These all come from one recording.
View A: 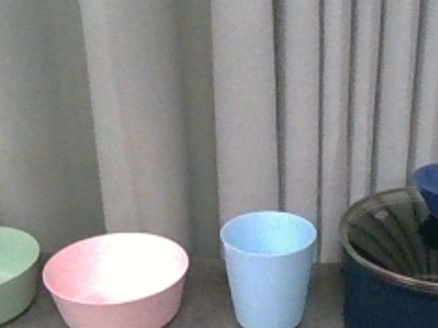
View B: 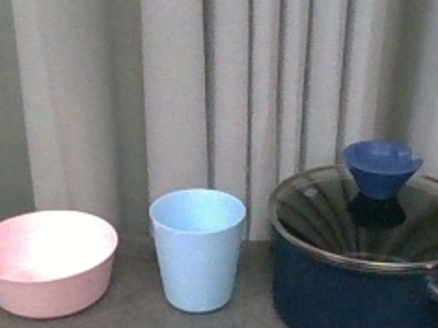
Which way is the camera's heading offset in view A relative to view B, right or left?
Left.
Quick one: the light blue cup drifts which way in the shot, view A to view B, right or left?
Left.
